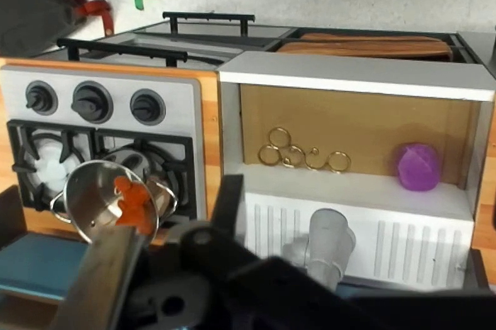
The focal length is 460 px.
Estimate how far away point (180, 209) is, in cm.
63.5
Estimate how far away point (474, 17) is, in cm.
100.8
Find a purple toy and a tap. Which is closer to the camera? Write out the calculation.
Purple toy: pixel (418, 166), depth ≈ 62.0 cm
Tap: pixel (329, 241), depth ≈ 55.8 cm
Comparison: 55.8 < 62.0
Closer to the camera: tap
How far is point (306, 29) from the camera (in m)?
1.041
